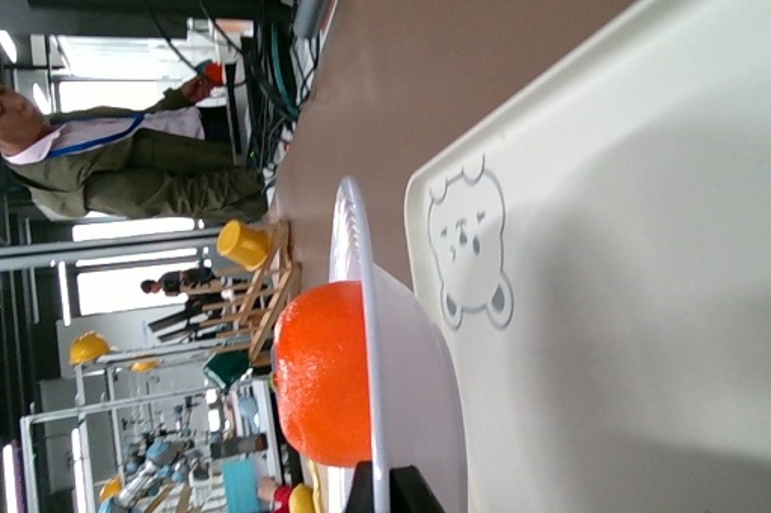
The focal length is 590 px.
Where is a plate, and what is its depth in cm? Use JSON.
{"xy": [417, 406], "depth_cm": 17.3}
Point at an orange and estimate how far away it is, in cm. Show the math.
Location: (319, 331)
Endpoints: (315, 289), (326, 464)
Size in pixels = √((326 − 315)² + (464 − 289)²) = 175 px
Actual size ≈ 6.7 cm
Distance = focal length × actual size / size in pixels = 590 × 6.7 / 175 = 22.6 cm
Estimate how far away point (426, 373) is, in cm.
18.1
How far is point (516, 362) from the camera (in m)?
0.327
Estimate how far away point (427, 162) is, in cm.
42.3
